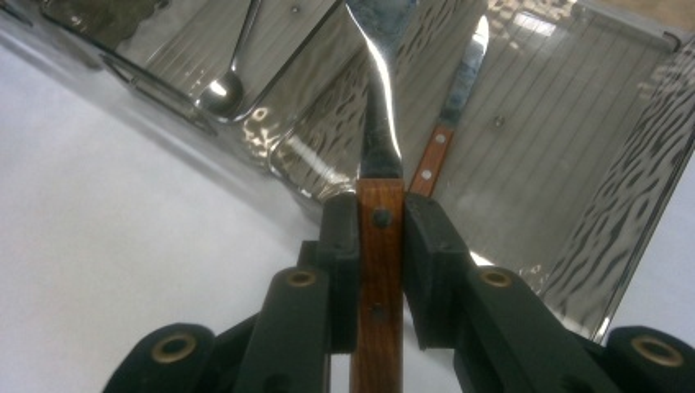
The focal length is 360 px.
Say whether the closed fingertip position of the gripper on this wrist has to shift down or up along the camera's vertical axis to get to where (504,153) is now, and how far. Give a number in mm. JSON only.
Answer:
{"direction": "up", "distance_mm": 36}

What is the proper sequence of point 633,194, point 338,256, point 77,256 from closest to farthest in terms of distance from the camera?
point 338,256, point 633,194, point 77,256

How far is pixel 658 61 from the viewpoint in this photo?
0.252 metres

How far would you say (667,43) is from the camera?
255 mm

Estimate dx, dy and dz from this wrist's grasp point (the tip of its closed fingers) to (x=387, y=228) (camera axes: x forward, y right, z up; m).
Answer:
(-0.028, 0.001, -0.001)

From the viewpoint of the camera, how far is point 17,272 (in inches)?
9.31

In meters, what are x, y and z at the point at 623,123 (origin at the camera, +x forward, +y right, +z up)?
(0.239, 0.187, 0.049)

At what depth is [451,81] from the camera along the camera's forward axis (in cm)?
25.8

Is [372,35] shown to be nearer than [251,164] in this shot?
Yes

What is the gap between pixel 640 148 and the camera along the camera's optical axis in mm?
203

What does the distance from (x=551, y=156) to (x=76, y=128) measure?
0.345 m

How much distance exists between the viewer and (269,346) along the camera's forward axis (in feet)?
0.167

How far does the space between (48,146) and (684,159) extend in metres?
0.387

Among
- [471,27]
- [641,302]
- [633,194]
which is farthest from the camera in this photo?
[471,27]

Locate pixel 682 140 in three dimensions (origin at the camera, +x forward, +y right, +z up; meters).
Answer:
(0.161, 0.153, 0.026)

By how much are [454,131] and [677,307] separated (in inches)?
6.36

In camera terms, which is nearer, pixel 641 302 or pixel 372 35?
pixel 372 35

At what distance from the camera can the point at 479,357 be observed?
0.062 m

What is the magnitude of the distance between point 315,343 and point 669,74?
0.301 meters

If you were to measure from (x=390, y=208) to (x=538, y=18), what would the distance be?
0.271 m

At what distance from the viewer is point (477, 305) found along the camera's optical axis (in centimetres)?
6.2

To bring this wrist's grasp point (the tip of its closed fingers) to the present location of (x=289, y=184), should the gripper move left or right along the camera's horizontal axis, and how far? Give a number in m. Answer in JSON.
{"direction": "left", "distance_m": 0.035}

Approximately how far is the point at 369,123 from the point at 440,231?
0.031m

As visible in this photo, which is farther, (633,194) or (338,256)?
(633,194)

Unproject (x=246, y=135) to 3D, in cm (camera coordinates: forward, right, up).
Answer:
(18.5, -5.2, 3.2)

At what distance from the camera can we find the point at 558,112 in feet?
0.805

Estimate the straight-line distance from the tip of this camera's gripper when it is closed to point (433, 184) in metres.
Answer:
0.119
